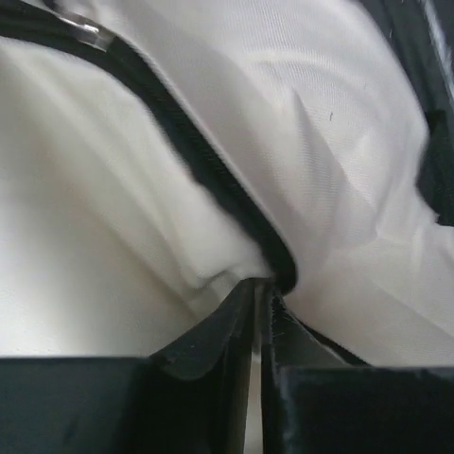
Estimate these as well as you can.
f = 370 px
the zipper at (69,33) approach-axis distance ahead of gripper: 3in
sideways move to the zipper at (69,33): Left by 3in
